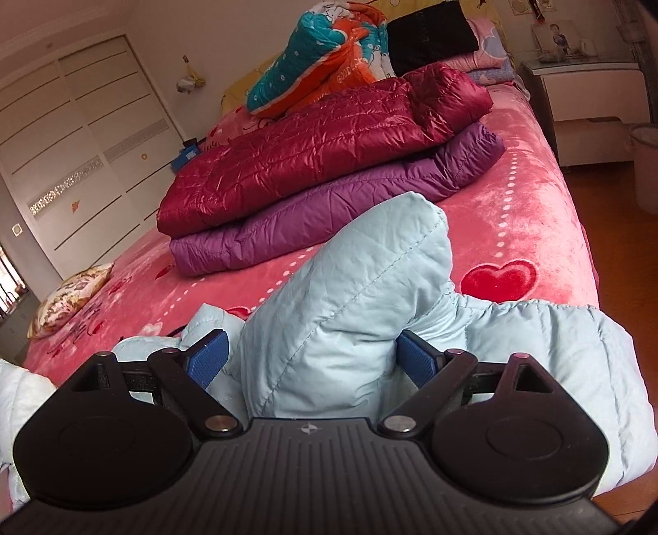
Question: Can you measure the raised jacket at pixel (350, 296) to the point at (307, 47)?
1. 52 centimetres 2. 111 centimetres
Answer: 2

Question: How far is the point at (412, 54) from where the picture was taken?
1. 54 centimetres 2. 32 centimetres 3. 92 centimetres
Answer: 3

Question: Check whether the distance from the camera to the raised jacket at pixel (350, 296) exceeds 6 centimetres.
1. Yes 2. No
Answer: 1

